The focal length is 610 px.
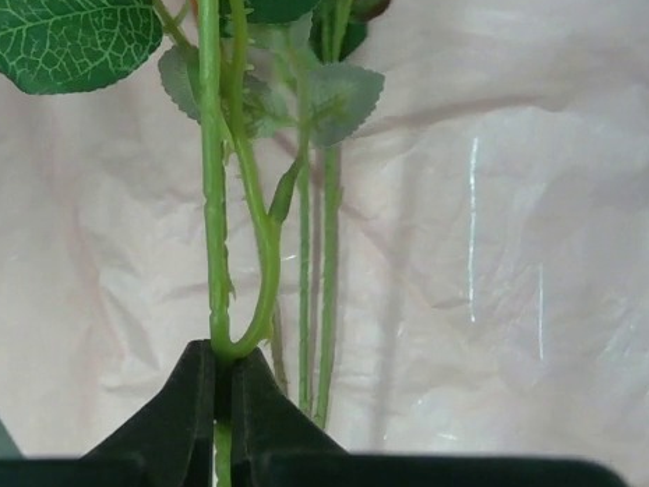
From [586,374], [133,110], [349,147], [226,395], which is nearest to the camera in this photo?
[226,395]

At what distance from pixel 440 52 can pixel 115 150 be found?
0.195 metres

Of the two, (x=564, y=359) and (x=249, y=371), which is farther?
(x=564, y=359)

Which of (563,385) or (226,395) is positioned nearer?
(226,395)

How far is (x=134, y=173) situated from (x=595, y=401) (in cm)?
27.8

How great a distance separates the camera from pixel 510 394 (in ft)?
1.042

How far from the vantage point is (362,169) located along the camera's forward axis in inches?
13.23

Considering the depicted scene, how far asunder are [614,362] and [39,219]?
1.120 feet

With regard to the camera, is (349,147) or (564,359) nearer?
(564,359)

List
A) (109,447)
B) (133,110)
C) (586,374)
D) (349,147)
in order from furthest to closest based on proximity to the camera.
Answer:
(133,110) > (349,147) > (586,374) > (109,447)

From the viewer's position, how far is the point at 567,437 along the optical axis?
1.015 feet

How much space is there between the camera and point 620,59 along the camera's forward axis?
1.026ft

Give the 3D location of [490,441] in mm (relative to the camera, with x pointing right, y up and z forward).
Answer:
(84, -102, 318)

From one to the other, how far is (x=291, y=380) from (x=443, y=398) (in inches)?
3.25

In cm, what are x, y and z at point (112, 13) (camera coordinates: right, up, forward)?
(-7.5, 8.1, 20.9)

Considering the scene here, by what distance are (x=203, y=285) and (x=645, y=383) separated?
0.231 metres

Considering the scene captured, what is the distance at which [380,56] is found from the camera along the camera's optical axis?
1.108 ft

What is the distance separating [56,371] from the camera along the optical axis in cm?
37.5

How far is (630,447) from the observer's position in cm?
30.2

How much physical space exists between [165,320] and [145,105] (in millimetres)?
132

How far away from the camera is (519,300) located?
31.8cm

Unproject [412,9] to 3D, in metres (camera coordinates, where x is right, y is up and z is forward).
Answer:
(0.044, 0.123, 0.335)

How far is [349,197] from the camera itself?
0.337 metres
